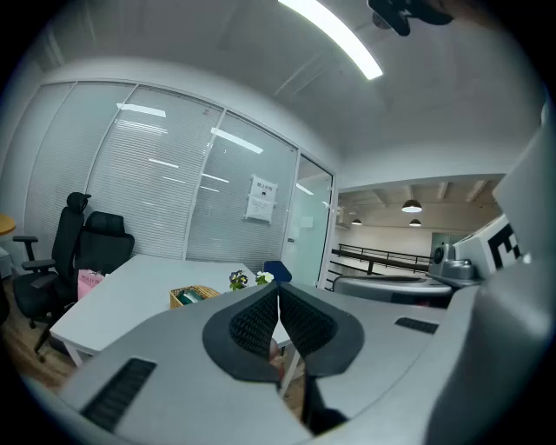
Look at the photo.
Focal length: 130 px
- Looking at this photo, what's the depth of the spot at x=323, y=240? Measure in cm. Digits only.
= 224
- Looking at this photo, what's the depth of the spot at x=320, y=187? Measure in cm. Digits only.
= 219
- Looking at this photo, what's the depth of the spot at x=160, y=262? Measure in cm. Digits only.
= 79
